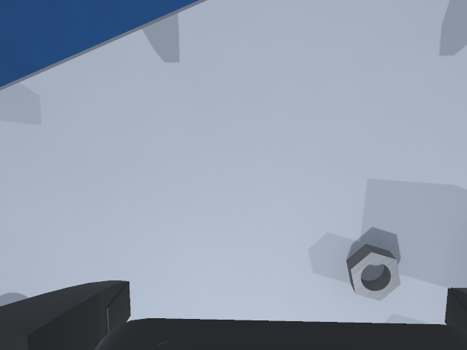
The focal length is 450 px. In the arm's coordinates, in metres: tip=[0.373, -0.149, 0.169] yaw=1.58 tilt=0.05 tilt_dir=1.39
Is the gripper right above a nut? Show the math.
Nut: pixel (379, 283)
Spot straight below the gripper: (276, 217)
Offset right in the picture: about 0.060 m
Offset up in the picture: about -0.037 m
Picture right, in the arm's axes = (cos(yaw), sin(yaw)) = (cos(1.58), sin(1.58)) = (-0.009, 1.000)
Picture up, in the arm's axes = (-sin(yaw), cos(yaw)) = (-1.000, -0.009)
Move = offset right * picture right + offset up * picture up = 0.060 * (-0.009, 1.000) + (-0.037) * (-1.000, -0.009) = (0.036, 0.060) m
Goal = tip + move = (0.373, -0.149) + (0.036, 0.060) = (0.409, -0.089) m
Length of the move = sqrt(0.036^2 + 0.060^2) = 0.070 m
Lined up (within 0.02 m)? 0.070 >= 0.02, so no
